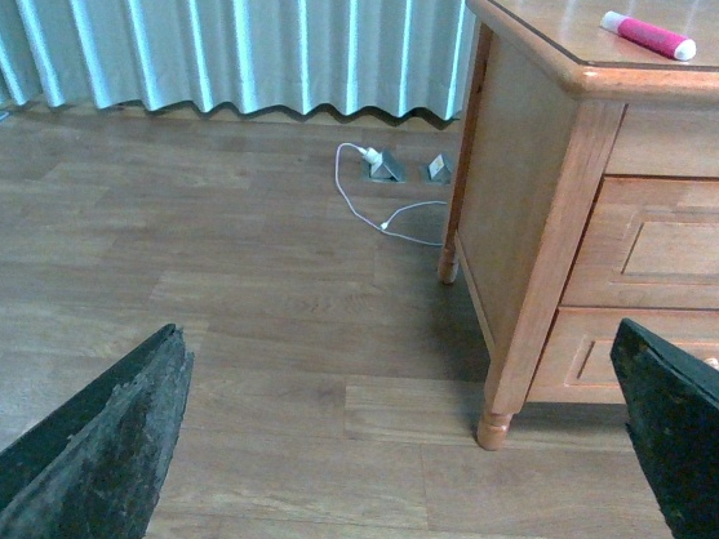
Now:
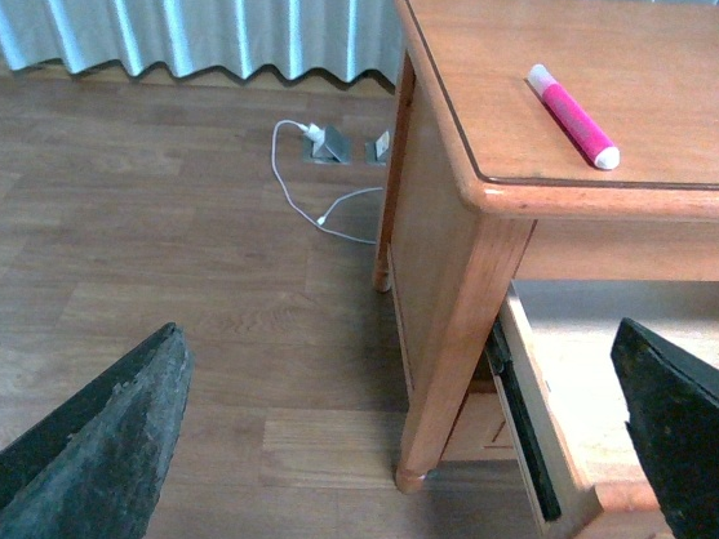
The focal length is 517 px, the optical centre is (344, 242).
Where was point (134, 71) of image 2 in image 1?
[206, 108]
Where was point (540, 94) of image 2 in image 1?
[615, 30]
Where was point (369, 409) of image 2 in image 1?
[445, 378]
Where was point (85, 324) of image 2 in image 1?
[172, 303]
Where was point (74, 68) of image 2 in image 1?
[152, 106]
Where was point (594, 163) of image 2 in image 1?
[673, 55]
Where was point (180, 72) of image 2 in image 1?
[246, 110]
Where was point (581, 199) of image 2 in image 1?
[666, 78]
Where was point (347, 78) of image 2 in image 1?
[399, 113]
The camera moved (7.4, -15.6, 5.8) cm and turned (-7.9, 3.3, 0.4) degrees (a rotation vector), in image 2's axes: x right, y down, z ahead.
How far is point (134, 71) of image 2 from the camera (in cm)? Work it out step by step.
Match in image 1: (206, 108)
Lens distortion: small
With the camera's turn undone = (206, 108) rotated by (7.9, -3.3, -0.4) degrees = (165, 27)
Shift in y = 27 - 71 = -44 px
Pixels from centre = 27 - 242 = -215 px
Depth = (focal length * move down - pixels from centre * move ahead) / shift = (517 * (-15.6) - (-215) * 5.8) / (-44) = (-8065.2 - (-1247)) / (-44) = -6818.2 / (-44) = 155.0 cm
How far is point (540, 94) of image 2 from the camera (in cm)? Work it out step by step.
Match in image 1: (615, 30)
Lens distortion: small
With the camera's turn undone = (615, 30) rotated by (7.9, -3.3, -0.4) degrees = (593, -53)
Shift in y = -53 - 94 = -147 px
Pixels from centre = -53 - 242 = -295 px
Depth = (focal length * move down - pixels from centre * move ahead) / shift = (517 * (-15.6) - (-295) * 5.8) / (-147) = (-8065.2 - (-1711)) / (-147) = -6354.2 / (-147) = 43.2 cm
